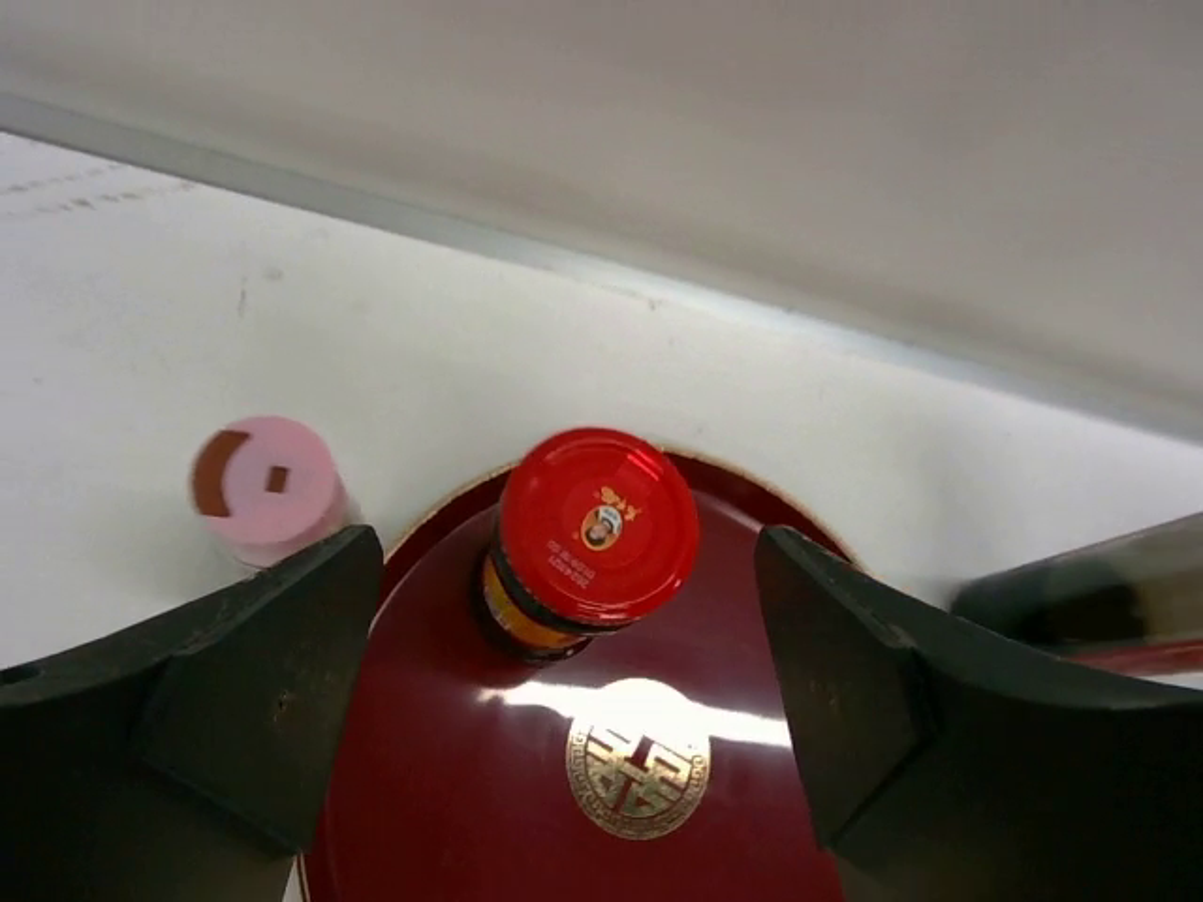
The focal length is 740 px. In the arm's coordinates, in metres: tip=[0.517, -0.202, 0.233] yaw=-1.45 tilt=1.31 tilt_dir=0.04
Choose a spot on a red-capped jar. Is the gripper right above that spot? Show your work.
Red-capped jar: pixel (598, 527)
Spot straight below the gripper: (446, 677)
Offset right in the image ≈ 0.031 m
Offset up in the image ≈ 0.030 m
Image right, in the arm's axes = (cos(yaw), sin(yaw)) = (cos(-1.45), sin(-1.45)) = (0.121, -0.993)
Image up, in the arm's axes = (-sin(yaw), cos(yaw)) = (0.993, 0.121)
Move = offset right * image right + offset up * image up = 0.031 * (0.121, -0.993) + 0.030 * (0.993, 0.121) = (0.034, -0.027) m
New position = tip + move = (0.517, -0.202) + (0.034, -0.027) = (0.551, -0.229) m
Distance to move = sqrt(0.034^2 + (-0.027)^2) = 0.043 m
Lined up (within 0.02 m)? 0.043 >= 0.02, so no
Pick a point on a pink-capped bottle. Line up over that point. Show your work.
Pink-capped bottle: pixel (269, 485)
Spot straight below the gripper: (446, 677)
Offset right in the image ≈ -0.075 m
Offset up in the image ≈ 0.047 m
Image right, in the arm's axes = (cos(yaw), sin(yaw)) = (cos(-1.45), sin(-1.45)) = (0.121, -0.993)
Image up, in the arm's axes = (-sin(yaw), cos(yaw)) = (0.993, 0.121)
Move = offset right * image right + offset up * image up = -0.075 * (0.121, -0.993) + 0.047 * (0.993, 0.121) = (0.038, 0.080) m
New position = tip + move = (0.517, -0.202) + (0.038, 0.080) = (0.555, -0.122) m
Distance to move = sqrt(0.038^2 + 0.080^2) = 0.089 m
Lined up before the move (within 0.02 m)? 0.089 >= 0.02, so no
